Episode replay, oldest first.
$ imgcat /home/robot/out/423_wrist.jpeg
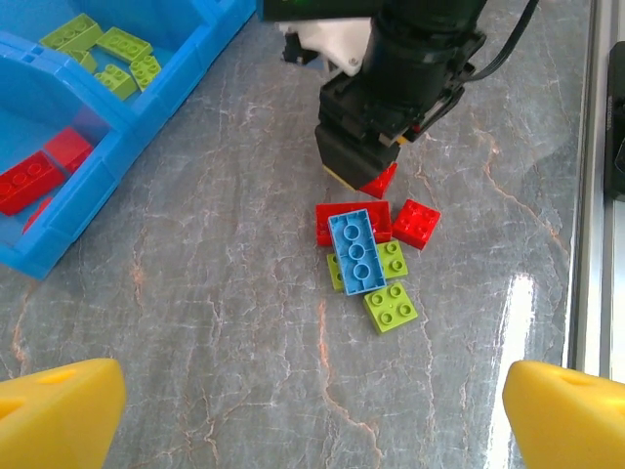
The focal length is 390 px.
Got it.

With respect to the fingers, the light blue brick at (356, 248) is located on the right.
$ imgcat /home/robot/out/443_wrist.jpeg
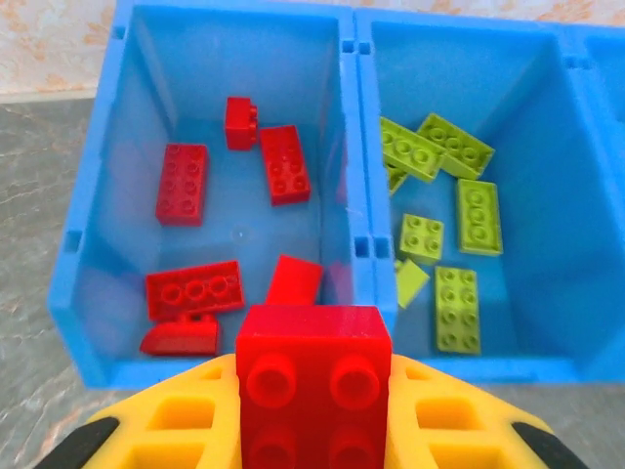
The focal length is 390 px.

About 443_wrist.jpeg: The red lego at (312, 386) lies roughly 2.6 centimetres from the fingertips.
